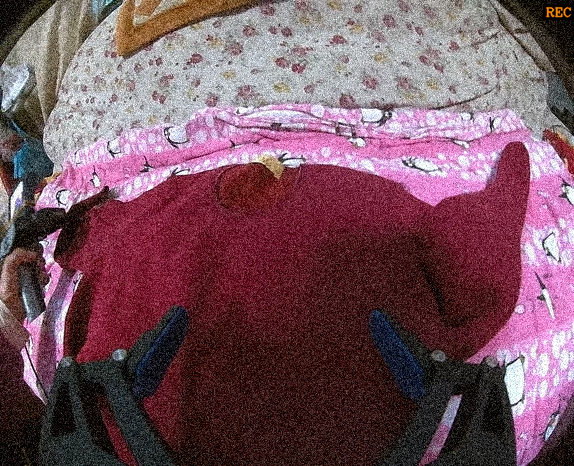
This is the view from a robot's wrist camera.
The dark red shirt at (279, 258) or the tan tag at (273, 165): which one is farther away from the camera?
The farther one is the tan tag.
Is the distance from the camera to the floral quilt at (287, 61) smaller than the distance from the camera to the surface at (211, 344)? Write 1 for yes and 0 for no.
0
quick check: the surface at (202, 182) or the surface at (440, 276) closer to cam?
That's the surface at (440, 276).
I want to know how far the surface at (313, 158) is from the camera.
Estimated at 27.8 cm.
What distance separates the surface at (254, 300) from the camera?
I'd say 15.5 cm.
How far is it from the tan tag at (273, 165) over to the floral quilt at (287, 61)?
It comes to 20.8 cm.
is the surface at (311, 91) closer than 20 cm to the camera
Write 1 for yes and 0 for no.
0
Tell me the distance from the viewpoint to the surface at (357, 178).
Its depth is about 20.9 cm.
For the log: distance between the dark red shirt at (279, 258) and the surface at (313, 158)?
approx 17.1 cm
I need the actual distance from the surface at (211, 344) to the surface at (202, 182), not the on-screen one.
My estimate is 19.2 cm.
